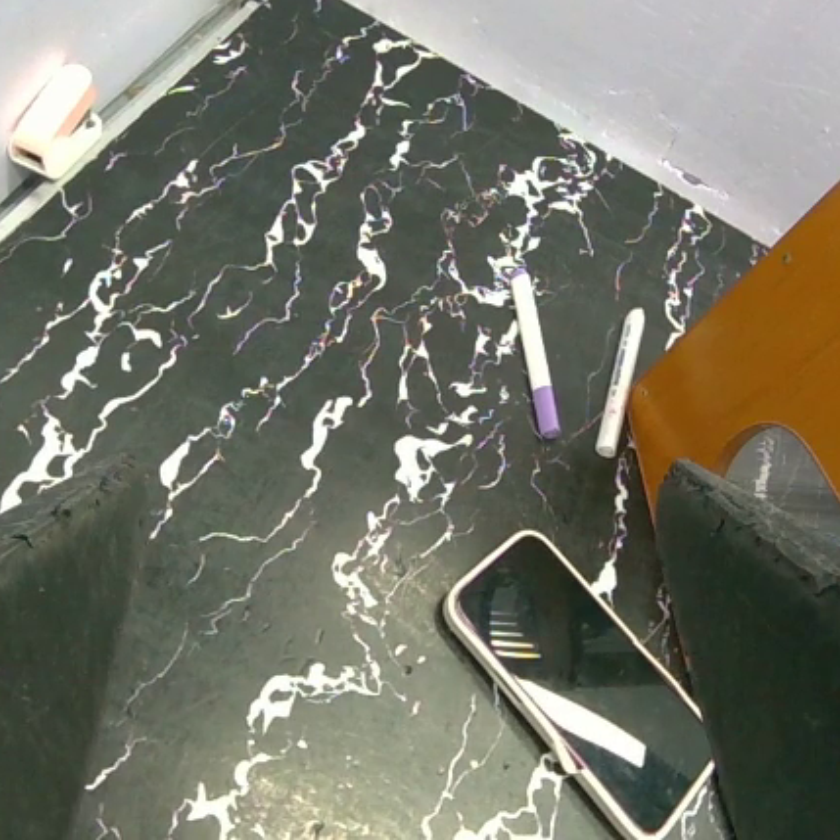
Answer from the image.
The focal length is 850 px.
Prompt: how far r the fingers from the phone case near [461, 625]
A: 137 millimetres
B: 291 millimetres
C: 64 millimetres
D: 622 millimetres
Response: B

